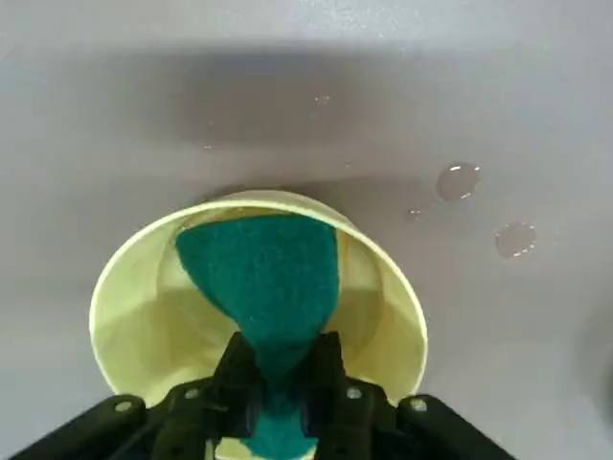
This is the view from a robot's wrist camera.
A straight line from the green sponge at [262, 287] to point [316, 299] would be 1.9 cm long.
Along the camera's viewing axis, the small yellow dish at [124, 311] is 14.0 cm out.
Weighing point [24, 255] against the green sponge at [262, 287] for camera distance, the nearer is the green sponge at [262, 287].
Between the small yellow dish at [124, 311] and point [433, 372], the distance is 15.3 cm.
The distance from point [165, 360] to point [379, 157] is 12.5 cm.
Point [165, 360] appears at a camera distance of 15.9 cm.
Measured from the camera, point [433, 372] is 19.5 cm away.
